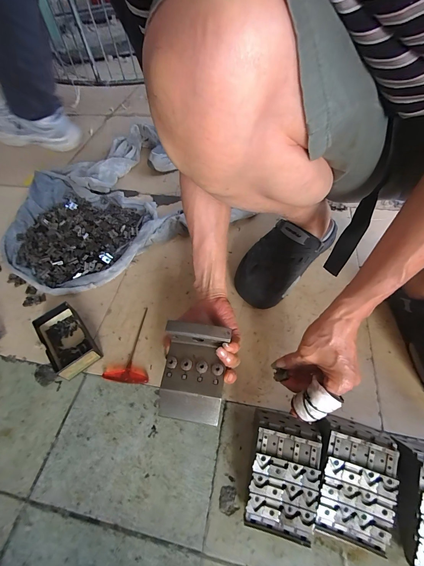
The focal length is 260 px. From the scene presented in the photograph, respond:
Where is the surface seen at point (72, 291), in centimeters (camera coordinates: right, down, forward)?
(-30.0, 1.8, 55.8)

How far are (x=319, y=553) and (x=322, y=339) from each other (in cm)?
25.9

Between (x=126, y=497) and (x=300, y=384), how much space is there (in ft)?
0.947

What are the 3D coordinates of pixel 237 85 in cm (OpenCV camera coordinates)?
(1.4, -11.1, 14.7)

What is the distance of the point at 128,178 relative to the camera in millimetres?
807

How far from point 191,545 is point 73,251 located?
1.891ft

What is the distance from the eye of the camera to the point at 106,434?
0.405m

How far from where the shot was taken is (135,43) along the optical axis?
0.701 metres

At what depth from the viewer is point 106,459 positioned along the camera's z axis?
0.388 m

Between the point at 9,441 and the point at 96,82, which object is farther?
the point at 96,82

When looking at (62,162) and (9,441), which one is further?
(62,162)

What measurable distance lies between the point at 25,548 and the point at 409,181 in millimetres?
716

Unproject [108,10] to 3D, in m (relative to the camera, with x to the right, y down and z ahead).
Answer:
(-0.376, -0.988, 0.942)

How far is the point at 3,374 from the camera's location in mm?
471

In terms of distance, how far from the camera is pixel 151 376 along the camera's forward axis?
45.0 centimetres

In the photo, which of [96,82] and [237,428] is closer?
[237,428]

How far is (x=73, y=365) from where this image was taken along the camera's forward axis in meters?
0.437

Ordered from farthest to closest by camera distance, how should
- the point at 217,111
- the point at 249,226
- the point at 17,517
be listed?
the point at 249,226 > the point at 17,517 > the point at 217,111

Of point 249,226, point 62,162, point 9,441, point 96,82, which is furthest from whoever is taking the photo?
point 96,82

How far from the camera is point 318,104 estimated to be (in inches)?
6.82

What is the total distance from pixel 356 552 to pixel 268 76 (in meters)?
0.490

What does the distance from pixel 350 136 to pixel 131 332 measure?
0.448 meters

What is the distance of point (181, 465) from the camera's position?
377 mm
